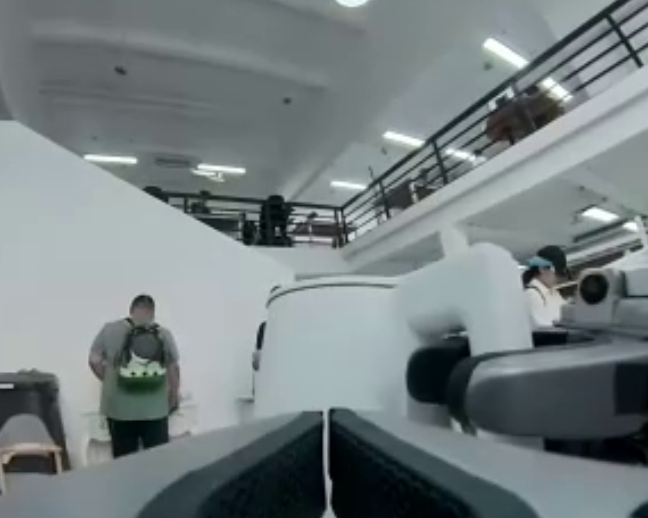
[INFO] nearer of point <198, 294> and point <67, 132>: point <198, 294>
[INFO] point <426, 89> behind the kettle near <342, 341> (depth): 5.0 m
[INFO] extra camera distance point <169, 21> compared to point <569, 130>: 0.9 m
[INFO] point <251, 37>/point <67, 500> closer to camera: point <67, 500>
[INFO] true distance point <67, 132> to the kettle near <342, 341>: 7.1 m
